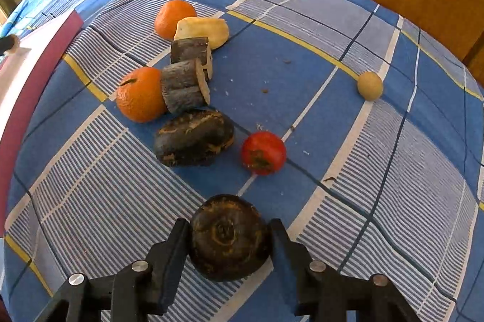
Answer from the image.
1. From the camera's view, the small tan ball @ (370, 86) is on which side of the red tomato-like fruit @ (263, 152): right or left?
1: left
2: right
2: right
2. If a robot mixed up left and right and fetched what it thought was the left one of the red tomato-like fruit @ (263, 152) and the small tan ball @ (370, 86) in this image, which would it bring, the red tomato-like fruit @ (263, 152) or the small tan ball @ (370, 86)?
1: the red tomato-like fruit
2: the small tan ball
2: the small tan ball
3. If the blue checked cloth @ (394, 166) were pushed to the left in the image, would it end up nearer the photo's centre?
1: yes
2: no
1: yes
